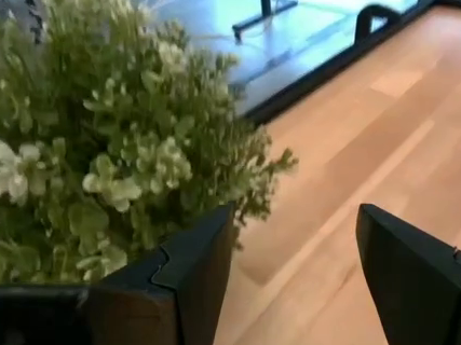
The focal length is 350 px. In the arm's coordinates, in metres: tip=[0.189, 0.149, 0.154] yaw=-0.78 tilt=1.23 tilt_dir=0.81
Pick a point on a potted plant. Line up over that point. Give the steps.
Potted plant: pixel (79, 148)
Where the gripper would land: below the image
Error right in the image ≈ -0.100 m
Error up in the image ≈ 0.060 m
Image right, in the arm's axes = (cos(yaw), sin(yaw)) = (cos(-0.78), sin(-0.78)) = (0.711, -0.703)
Image up, in the arm's axes = (-sin(yaw), cos(yaw)) = (0.703, 0.711)
Move = error right × image right + error up × image up = -0.100 × (0.711, -0.703) + 0.060 × (0.703, 0.711) = (-0.029, 0.113) m
New position = tip + move = (0.189, 0.149) + (-0.029, 0.113) = (0.160, 0.262) m
Length of the move = √((-0.029)² + 0.113²) = 0.117 m
Already lined up (within 0.02 m)? 0.117 ≥ 0.02, so no
